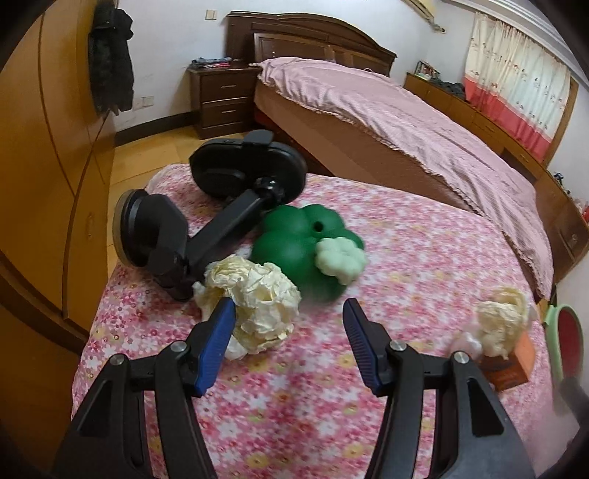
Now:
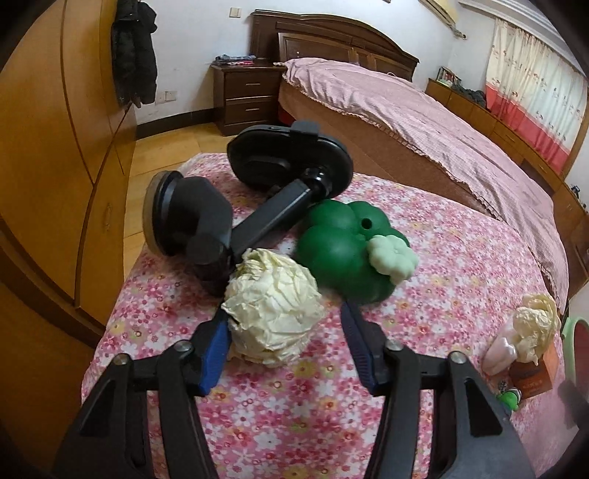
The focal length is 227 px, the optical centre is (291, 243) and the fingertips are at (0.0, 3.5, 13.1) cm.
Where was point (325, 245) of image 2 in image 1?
[276, 250]
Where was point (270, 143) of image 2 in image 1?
[225, 156]
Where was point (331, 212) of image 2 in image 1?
[283, 217]
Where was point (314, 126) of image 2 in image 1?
[267, 136]
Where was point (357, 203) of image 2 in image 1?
[311, 207]
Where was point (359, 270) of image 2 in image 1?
[306, 272]
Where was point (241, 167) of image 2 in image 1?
[201, 179]
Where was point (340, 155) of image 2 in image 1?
[291, 163]
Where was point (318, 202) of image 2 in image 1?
[272, 209]
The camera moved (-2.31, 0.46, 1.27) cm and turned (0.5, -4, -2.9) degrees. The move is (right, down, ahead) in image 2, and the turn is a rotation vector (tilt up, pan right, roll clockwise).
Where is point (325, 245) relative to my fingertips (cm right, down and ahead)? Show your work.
Same point in image 1: (276, 250)
Lens distortion: small
Without the rotation = (276, 250) rotated by (-0.5, 4, 2.9) degrees = (291, 252)
Disparity in x = 291 − 325 = -34 px
Pixels from centre = 291 − 291 = 0 px
Depth = (focal length × move right − pixels from centre × move ahead) / disparity = (227 × (-2.31) − 0 × 1.27) / (-34) = (-524.37 − 0) / (-34) = -524.37 / (-34) = 15.4 cm
Right of the camera = (x − centre x) × depth / focal length = (325 − 291) × 15.4 / 227 = 2.3 cm
Down from the camera = (y − centre y) × depth / focal length = (245 − 243) × 15.4 / 227 = 0.1 cm
From the fingertips = (right, down, depth) − fingertips = (2.3, 0.1, 15.4) − (0.0, 3.5, 13.1) = (2.3, -3.4, 2.3) cm
Between the fingers? no
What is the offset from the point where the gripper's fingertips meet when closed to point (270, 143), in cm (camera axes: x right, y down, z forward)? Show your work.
Same point in image 1: (225, 156)
Lens distortion: too large to triangulate
Depth by eye ≈ 17.1 cm
Right of the camera ≈ -1.7 cm
Down from the camera ≈ -8.1 cm
From the fingertips = (right, down, depth) − fingertips = (-1.7, -8.1, 17.1) − (0.0, 3.5, 13.1) = (-1.7, -11.6, 4.0) cm
Between the fingers? no
